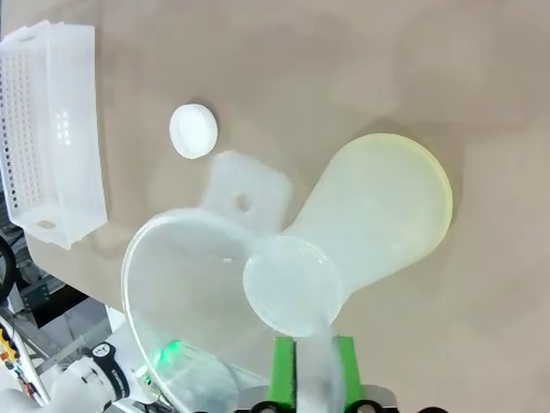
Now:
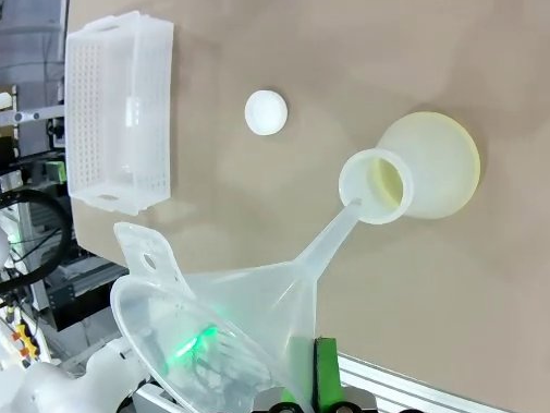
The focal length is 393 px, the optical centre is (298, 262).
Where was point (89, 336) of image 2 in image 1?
[73, 328]
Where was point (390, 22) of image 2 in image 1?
[336, 12]
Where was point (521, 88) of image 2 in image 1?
[509, 99]
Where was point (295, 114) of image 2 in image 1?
[226, 133]
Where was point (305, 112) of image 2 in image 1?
[237, 130]
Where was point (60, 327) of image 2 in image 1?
[40, 324]
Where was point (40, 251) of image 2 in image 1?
hidden
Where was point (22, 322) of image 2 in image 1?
out of view
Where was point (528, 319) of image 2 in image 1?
[507, 373]
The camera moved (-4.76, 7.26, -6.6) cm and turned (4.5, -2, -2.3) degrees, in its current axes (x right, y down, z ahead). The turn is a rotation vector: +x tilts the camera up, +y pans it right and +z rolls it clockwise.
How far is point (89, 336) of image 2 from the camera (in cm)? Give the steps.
Same point in image 1: (73, 328)
Lens distortion: too large to triangulate
Depth ~ 290.6 cm
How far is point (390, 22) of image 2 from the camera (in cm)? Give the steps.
Same point in image 1: (336, 12)
Lens distortion: too large to triangulate
Depth ~ 34.0 cm
